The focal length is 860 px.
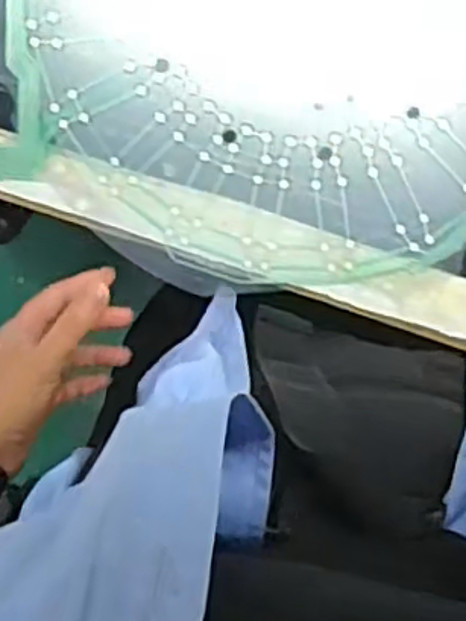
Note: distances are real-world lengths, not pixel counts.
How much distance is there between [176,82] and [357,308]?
177mm

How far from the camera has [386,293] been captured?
0.528 meters

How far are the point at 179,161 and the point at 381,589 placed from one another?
31.2 centimetres

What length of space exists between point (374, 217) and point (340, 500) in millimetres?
219

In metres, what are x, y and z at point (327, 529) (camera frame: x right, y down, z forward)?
(0.036, 0.082, 0.339)

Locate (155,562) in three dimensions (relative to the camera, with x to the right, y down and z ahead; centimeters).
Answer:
(-1.8, 5.9, 21.7)

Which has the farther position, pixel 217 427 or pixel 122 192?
pixel 122 192

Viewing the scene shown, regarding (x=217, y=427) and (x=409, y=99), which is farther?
(x=409, y=99)

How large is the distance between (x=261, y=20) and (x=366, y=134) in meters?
0.093

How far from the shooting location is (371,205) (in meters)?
0.517

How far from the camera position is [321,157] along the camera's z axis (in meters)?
0.515

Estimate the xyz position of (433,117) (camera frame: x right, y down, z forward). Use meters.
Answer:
(0.121, -0.116, 0.504)

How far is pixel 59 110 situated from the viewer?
52.0cm

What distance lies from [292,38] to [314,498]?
28.3 cm

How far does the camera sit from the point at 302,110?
1.677 ft

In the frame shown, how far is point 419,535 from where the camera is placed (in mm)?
334

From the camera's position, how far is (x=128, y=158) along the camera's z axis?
525mm

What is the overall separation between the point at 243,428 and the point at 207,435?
0.074m

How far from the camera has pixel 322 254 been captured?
0.524m

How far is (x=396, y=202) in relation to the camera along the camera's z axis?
1.687 feet
